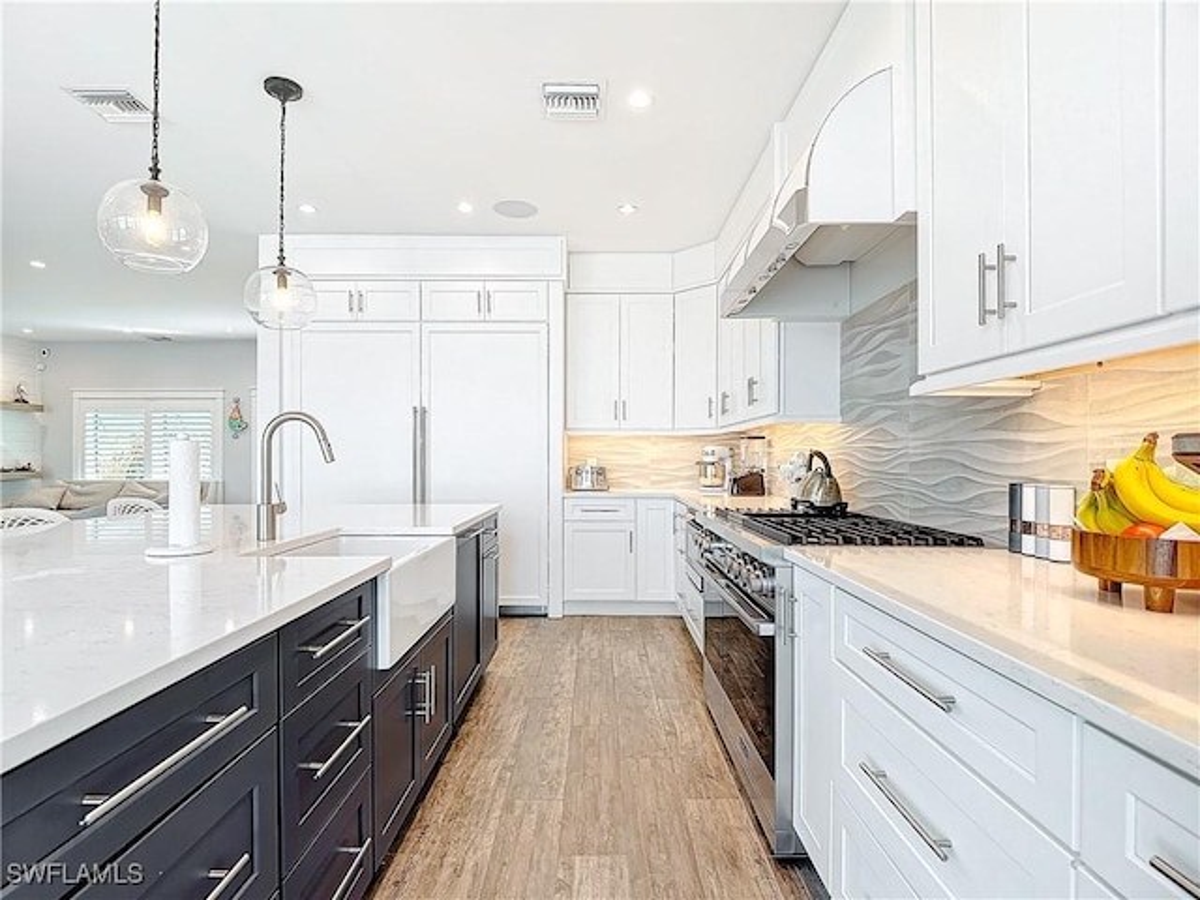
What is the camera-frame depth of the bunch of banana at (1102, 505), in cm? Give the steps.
Edges: (1106, 468), (1106, 534)
True span across the line of sight ~ 11.9 cm
Apparent span = 534 - 468 = 66 px
Focal length ~ 680 px
Distance from the camera = focal length * true span / apparent span = 680 * 11.9 / 66 = 122.6 cm
